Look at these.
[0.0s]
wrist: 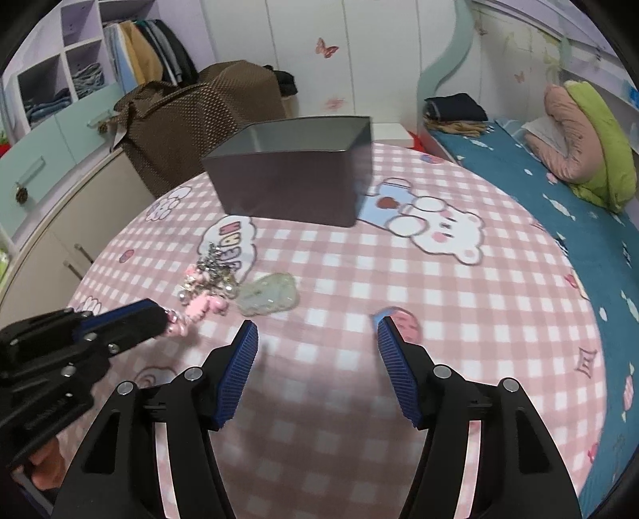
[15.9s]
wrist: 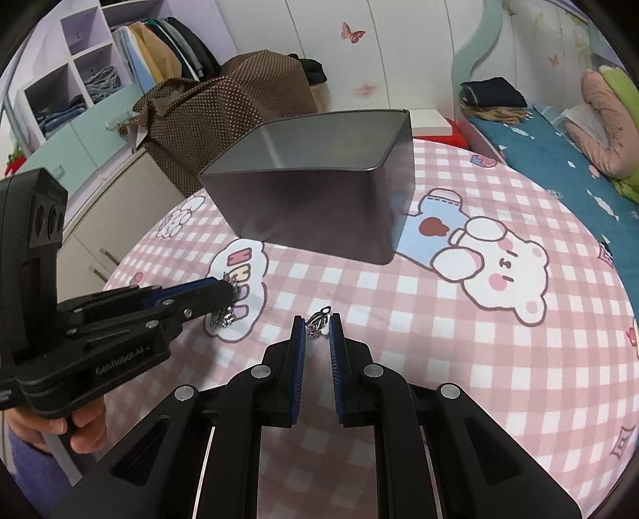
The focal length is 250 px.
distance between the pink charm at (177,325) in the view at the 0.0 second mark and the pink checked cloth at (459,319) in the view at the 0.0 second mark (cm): 17
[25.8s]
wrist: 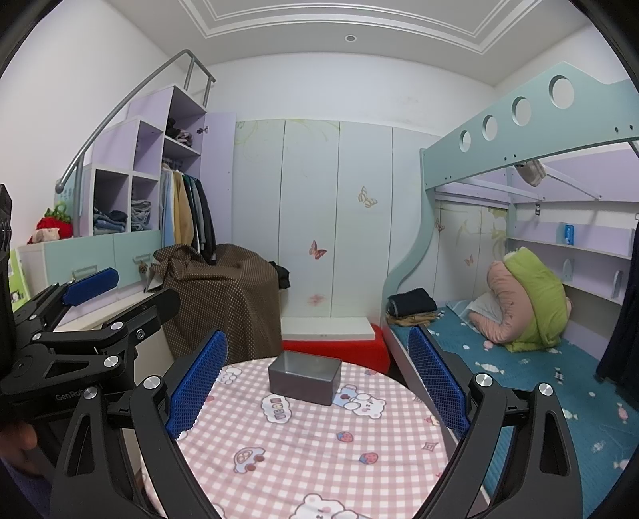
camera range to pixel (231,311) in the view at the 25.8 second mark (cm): 100
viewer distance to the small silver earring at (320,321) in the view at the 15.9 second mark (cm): 14
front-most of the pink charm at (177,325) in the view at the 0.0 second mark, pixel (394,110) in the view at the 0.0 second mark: pink charm at (177,325) in the view at the 0.0 second mark
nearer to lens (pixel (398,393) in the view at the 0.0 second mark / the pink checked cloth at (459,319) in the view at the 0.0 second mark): pixel (398,393) in the view at the 0.0 second mark
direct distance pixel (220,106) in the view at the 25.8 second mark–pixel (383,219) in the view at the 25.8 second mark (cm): 159
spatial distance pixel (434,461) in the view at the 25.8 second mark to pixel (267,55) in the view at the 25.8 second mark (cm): 254
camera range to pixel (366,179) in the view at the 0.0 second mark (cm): 21
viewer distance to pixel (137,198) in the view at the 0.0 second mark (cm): 77
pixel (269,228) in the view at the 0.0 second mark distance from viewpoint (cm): 22
